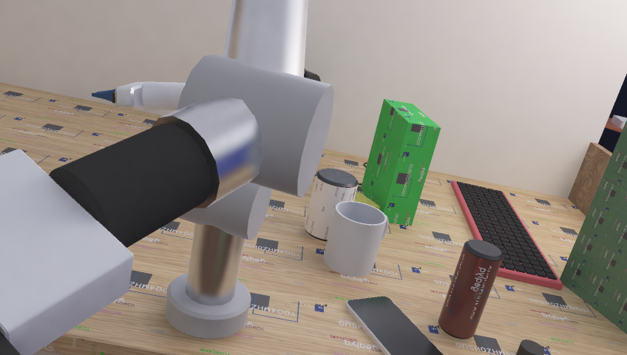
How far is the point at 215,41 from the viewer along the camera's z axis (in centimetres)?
137.4

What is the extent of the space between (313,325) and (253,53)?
459mm

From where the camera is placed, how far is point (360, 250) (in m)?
0.880

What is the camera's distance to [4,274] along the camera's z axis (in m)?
0.246

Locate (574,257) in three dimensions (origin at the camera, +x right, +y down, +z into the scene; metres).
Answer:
(0.458, 0.140, 1.007)

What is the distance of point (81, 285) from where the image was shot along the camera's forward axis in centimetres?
25.3

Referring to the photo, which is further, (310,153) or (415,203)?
(415,203)

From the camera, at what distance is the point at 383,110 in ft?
3.872

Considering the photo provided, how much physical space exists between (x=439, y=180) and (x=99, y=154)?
1.196 m

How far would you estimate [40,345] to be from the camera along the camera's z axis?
254 millimetres

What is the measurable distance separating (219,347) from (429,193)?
2.507 ft

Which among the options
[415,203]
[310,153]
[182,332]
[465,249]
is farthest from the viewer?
[415,203]

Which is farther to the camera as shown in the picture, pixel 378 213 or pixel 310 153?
pixel 378 213

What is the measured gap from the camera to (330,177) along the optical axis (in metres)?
0.965

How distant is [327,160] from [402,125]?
0.348m

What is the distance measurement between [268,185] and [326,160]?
100.7 cm

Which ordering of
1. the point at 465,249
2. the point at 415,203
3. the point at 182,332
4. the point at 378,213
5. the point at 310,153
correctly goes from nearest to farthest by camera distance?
1. the point at 310,153
2. the point at 182,332
3. the point at 465,249
4. the point at 378,213
5. the point at 415,203

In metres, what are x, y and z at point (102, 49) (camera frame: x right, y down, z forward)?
(-0.511, -0.308, 1.386)

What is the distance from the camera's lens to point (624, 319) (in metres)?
0.913

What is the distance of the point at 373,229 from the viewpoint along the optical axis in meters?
0.871

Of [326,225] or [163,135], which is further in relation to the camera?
[326,225]

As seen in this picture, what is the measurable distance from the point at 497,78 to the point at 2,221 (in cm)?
130.3

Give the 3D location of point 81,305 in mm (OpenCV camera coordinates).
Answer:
(-106, 58, 262)
